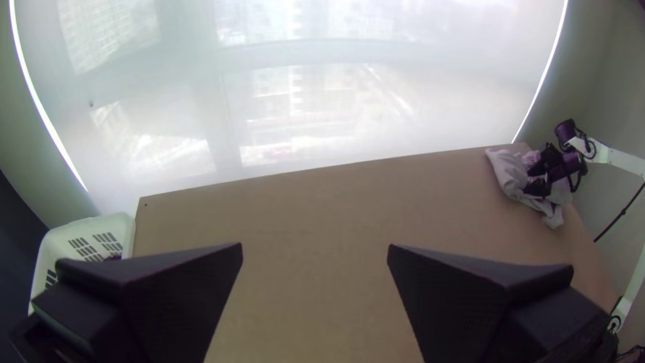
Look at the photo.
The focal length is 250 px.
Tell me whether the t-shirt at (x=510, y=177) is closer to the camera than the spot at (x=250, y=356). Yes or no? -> no
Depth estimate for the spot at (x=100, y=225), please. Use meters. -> 0.409 meters
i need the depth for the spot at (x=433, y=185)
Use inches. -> 20.8 inches
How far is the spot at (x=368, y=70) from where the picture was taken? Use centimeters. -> 63.6 centimeters
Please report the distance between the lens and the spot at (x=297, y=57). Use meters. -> 0.570 meters
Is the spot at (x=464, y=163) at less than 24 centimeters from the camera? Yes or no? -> no
